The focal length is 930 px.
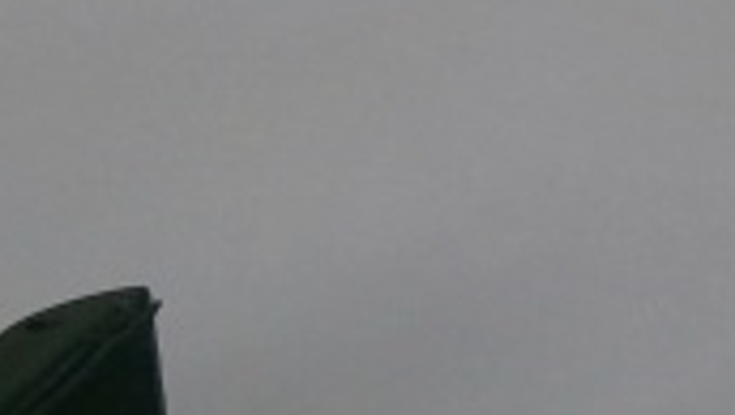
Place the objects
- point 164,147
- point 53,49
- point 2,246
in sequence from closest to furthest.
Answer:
point 2,246, point 164,147, point 53,49

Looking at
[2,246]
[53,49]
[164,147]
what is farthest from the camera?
[53,49]

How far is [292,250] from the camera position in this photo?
198mm

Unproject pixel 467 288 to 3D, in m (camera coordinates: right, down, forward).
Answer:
(0.021, 0.016, 0.186)

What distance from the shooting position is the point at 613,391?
0.163 meters

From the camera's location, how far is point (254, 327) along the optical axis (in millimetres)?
183

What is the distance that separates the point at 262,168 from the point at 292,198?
0.52 inches

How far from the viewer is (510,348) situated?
0.568 feet

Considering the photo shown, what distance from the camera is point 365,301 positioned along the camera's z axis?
0.185m

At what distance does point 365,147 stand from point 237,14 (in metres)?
0.074

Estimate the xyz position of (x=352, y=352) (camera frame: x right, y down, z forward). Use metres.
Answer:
(-0.002, 0.027, 0.176)

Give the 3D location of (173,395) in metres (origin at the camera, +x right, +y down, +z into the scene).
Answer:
(-0.034, 0.034, 0.171)

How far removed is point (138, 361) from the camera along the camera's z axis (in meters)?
0.087

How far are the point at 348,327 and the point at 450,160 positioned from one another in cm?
5.5

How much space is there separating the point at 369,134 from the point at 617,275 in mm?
73

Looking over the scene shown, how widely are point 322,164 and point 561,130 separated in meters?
0.058

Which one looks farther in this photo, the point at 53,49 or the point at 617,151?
the point at 53,49

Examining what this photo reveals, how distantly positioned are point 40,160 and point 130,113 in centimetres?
2.4

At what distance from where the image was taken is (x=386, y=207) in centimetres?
20.6

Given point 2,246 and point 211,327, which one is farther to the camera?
point 2,246

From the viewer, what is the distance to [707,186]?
8.03 inches

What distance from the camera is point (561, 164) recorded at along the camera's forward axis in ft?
0.699

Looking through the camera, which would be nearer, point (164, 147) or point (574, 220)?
point (574, 220)
